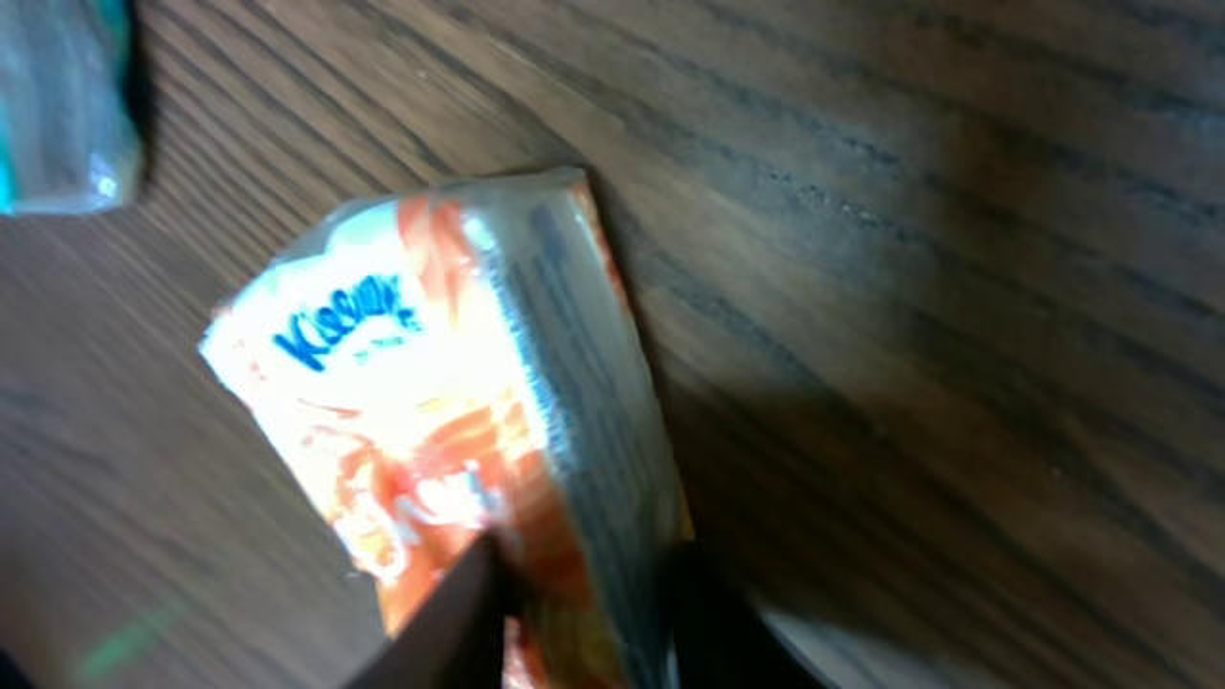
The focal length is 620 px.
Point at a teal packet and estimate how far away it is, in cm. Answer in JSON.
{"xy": [69, 142], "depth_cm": 11.2}
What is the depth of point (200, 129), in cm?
12.1
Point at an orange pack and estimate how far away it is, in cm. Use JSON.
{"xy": [423, 351], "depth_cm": 7.4}
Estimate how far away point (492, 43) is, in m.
0.087
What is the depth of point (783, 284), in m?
0.079
